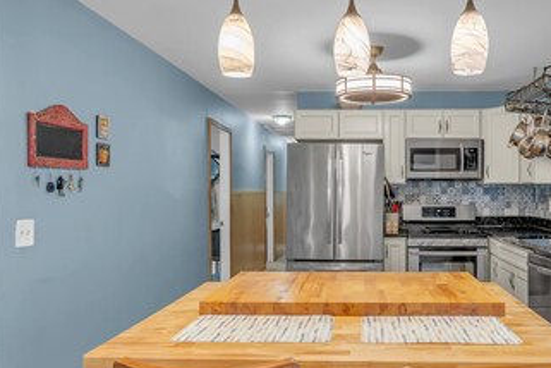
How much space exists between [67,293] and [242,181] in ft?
13.1

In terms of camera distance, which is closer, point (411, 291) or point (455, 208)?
point (411, 291)

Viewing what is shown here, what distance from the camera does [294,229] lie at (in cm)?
461

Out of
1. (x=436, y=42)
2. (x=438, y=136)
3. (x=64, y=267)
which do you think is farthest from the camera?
(x=438, y=136)

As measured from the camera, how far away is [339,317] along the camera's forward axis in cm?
174

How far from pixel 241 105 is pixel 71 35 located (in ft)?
11.7

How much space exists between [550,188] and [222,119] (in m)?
3.50

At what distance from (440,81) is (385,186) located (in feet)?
3.68

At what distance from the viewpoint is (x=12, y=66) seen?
259 cm

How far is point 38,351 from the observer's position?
8.92ft

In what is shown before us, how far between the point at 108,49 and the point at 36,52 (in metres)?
0.69

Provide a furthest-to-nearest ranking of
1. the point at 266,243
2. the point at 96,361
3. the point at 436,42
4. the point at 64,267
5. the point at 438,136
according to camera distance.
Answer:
1. the point at 266,243
2. the point at 438,136
3. the point at 436,42
4. the point at 64,267
5. the point at 96,361

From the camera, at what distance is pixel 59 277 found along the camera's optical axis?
113 inches

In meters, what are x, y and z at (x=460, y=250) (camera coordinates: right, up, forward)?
(1.64, -0.58, 4.35)

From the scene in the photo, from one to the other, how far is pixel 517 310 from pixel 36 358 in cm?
228

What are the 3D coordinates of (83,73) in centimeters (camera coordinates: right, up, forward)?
(-106, 62, 313)

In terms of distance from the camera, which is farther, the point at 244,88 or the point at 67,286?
the point at 244,88

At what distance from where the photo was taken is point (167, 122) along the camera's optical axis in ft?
14.1

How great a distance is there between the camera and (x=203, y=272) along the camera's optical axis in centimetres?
499

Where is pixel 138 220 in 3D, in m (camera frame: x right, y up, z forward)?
(-0.93, -0.26, 3.75)

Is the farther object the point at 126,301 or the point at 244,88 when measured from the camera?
the point at 244,88

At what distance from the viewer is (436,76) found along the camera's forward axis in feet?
14.6

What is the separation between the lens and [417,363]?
1251 millimetres
